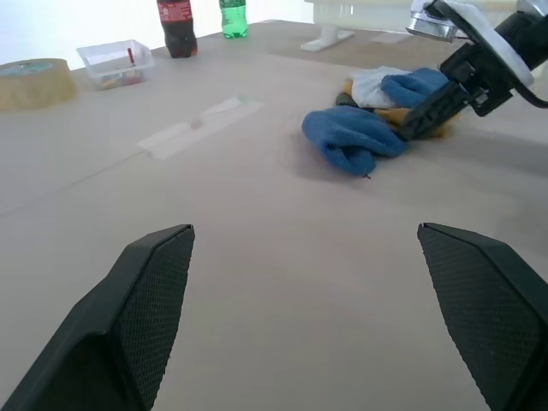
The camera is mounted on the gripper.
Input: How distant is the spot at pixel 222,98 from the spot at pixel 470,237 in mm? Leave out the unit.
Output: 431
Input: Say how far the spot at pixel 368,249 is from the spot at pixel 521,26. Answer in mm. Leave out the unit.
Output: 214
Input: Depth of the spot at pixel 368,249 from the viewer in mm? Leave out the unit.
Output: 218
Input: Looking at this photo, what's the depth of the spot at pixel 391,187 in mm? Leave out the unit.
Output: 272
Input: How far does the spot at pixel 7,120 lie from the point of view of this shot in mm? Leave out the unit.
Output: 448
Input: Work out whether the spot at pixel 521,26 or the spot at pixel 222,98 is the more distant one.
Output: spot at pixel 222,98
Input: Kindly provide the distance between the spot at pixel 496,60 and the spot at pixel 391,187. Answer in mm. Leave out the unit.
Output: 127
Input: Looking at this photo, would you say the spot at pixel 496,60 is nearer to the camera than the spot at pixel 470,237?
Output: No
